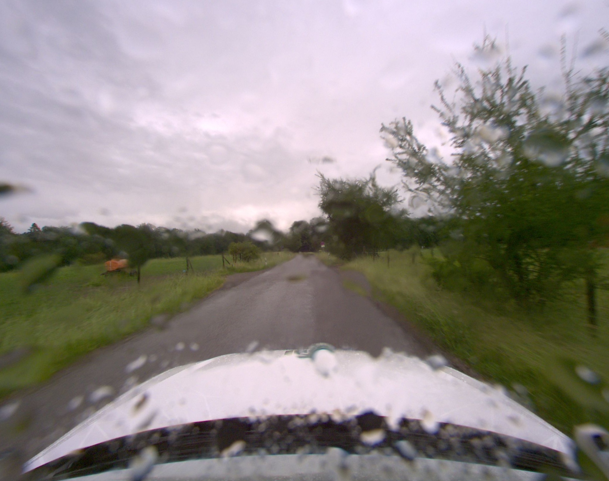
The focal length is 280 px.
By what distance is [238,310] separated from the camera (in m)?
6.79

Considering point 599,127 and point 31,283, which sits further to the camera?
point 31,283

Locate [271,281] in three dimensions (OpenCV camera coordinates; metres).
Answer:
(-1.52, 1.82, 12.78)

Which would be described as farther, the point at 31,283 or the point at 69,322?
the point at 31,283

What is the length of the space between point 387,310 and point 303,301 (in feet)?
7.00

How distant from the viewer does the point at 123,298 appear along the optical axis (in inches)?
344

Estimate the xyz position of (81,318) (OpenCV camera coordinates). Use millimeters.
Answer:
(-5284, 1825, 6680)

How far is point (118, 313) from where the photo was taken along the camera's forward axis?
6.68 m

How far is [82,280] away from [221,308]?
2110 centimetres

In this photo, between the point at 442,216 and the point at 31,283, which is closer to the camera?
the point at 442,216

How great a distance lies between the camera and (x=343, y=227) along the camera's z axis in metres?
26.1

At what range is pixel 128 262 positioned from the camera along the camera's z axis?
68.3ft

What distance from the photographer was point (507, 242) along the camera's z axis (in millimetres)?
5451

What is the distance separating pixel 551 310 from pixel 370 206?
17.9 metres

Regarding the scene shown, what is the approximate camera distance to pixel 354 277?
43.0 ft

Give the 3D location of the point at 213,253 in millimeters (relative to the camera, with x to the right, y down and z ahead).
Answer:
(-20175, 2813, 62524)

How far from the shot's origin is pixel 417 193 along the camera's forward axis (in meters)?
7.40

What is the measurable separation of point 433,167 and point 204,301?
7.25 m

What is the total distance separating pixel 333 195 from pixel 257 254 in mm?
9229

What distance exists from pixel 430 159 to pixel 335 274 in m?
9.31

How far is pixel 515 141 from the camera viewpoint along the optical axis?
13.7 feet

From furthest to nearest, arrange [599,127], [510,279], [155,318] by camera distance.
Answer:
[155,318], [510,279], [599,127]

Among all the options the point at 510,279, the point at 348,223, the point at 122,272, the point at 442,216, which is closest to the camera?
the point at 510,279
